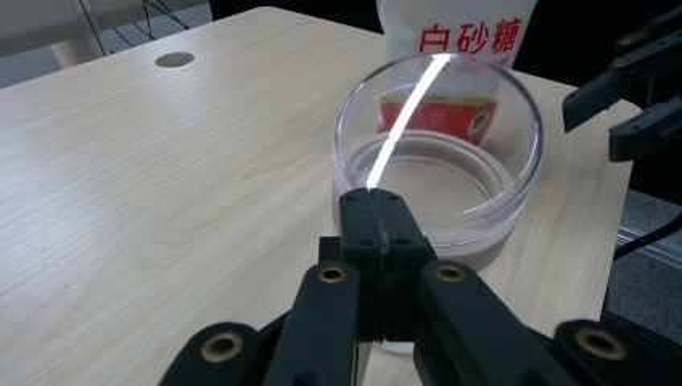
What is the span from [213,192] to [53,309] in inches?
4.84

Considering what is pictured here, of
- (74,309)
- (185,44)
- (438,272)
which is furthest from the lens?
(185,44)

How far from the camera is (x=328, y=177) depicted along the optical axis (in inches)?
11.69

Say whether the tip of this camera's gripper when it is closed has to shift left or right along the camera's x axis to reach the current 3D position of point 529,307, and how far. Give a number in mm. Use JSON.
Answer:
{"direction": "right", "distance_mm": 106}

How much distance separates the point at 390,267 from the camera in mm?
81

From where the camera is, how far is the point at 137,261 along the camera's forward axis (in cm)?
23.1

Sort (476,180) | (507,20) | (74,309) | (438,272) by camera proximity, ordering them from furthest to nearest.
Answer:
(507,20)
(74,309)
(476,180)
(438,272)

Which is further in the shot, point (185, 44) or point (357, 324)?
point (185, 44)

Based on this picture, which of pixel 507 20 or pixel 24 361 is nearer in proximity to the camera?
pixel 24 361

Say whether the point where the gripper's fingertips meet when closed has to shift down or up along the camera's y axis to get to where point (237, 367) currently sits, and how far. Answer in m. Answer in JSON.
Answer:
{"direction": "down", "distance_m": 0.019}

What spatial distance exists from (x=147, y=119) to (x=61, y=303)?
0.207 meters

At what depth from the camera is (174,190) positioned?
0.921ft

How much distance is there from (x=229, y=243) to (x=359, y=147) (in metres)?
0.129

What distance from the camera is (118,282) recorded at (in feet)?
0.718

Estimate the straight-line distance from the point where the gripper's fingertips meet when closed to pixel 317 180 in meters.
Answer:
0.183

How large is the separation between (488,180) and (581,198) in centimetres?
17.9

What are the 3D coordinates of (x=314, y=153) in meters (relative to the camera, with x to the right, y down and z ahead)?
(-0.025, -0.037, 0.321)

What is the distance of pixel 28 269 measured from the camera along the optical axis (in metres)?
0.224

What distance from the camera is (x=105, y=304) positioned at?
20.8 centimetres

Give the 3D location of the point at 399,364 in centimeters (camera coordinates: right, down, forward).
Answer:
(3.1, 9.2, 18.7)

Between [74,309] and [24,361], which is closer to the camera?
[24,361]

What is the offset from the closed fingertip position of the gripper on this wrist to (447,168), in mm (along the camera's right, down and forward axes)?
(42, -20, 56)

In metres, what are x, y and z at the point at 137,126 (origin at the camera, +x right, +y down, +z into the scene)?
(-0.204, -0.067, 0.347)

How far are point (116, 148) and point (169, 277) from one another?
0.545ft

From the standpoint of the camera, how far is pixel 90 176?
0.291m

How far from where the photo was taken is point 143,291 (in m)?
0.215

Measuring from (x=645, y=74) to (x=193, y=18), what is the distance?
192.9 centimetres
